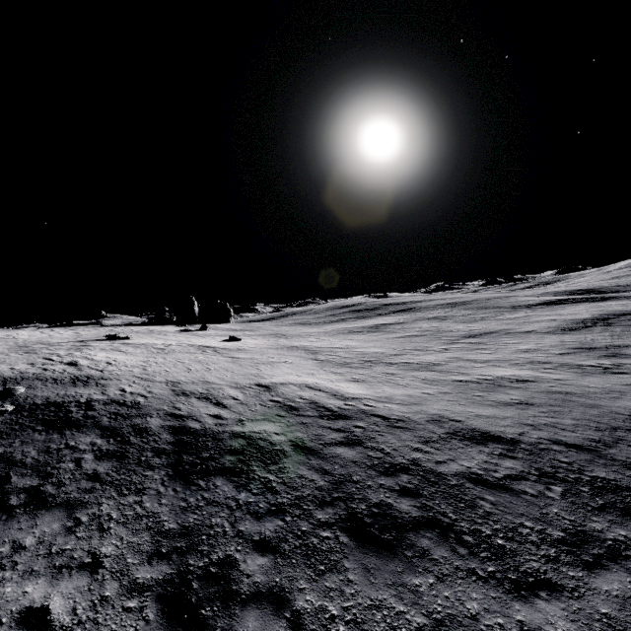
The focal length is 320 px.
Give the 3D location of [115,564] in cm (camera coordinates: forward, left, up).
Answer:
(680, 431, -537)

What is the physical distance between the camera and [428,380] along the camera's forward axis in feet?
62.7

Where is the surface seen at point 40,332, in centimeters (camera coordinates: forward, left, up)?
(3788, 3296, -207)

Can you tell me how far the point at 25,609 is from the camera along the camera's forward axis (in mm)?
5828

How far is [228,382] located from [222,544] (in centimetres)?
1123

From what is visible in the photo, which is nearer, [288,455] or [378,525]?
[378,525]

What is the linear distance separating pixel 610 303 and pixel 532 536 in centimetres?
5415

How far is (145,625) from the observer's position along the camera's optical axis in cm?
569

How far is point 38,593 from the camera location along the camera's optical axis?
6129 mm

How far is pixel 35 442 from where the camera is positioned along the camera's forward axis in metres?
10.9

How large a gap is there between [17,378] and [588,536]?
23137 mm

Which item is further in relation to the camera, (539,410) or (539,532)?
(539,410)

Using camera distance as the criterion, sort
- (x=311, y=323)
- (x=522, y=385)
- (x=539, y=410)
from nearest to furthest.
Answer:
(x=539, y=410)
(x=522, y=385)
(x=311, y=323)

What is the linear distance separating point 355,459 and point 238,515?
411 centimetres

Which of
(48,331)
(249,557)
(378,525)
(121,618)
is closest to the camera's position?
(121,618)

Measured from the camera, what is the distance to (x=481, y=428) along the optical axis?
1250 centimetres

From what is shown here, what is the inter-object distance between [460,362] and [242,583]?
2048cm

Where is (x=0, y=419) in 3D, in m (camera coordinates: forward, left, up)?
(12.13, 12.11, -4.00)

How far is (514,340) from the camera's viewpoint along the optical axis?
2906 centimetres

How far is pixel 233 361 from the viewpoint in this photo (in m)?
23.6

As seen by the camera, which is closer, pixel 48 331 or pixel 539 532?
pixel 539 532

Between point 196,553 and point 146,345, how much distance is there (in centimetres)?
2611

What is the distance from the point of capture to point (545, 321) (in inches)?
1443
